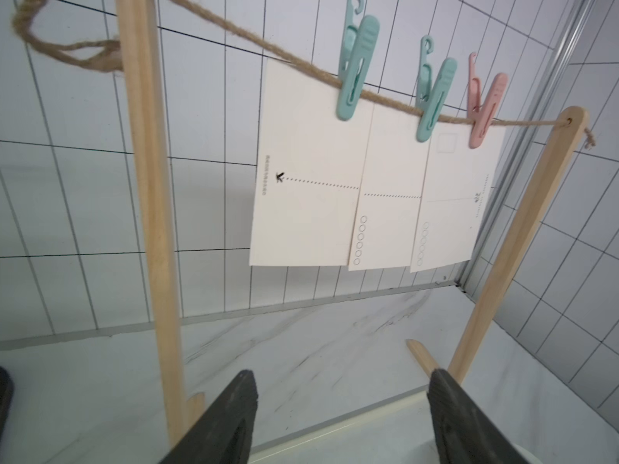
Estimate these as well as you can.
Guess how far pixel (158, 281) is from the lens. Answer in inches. ~7.2 inches
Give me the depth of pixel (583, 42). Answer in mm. ~503 millimeters
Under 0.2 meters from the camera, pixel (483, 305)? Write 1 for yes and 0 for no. 0
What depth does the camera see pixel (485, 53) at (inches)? ~19.5 inches
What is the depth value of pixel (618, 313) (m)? ~0.461 meters
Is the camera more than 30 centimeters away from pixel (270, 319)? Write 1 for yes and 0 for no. 1
